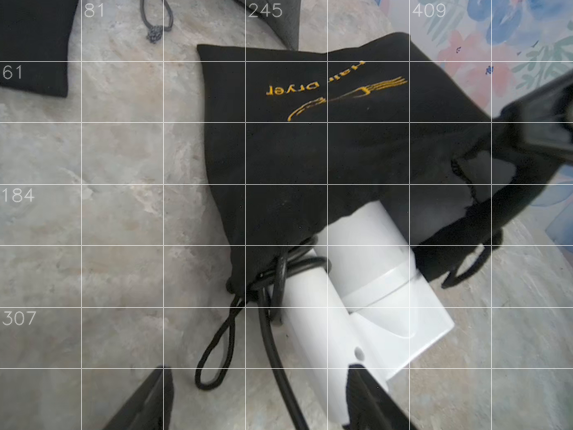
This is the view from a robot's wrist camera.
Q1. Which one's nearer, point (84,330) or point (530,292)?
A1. The closer one is point (84,330).

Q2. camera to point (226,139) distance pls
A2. 20.6 centimeters from the camera.

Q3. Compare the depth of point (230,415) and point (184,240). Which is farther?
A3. The more distant is point (184,240).

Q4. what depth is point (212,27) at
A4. Point (212,27) sits about 28.9 centimeters away.

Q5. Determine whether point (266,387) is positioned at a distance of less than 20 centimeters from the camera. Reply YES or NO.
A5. YES

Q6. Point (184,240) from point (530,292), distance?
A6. approx 44.0 centimeters

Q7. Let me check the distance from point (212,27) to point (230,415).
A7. It comes to 32.6 centimeters.

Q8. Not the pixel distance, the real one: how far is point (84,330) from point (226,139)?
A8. About 14.4 centimeters apart.

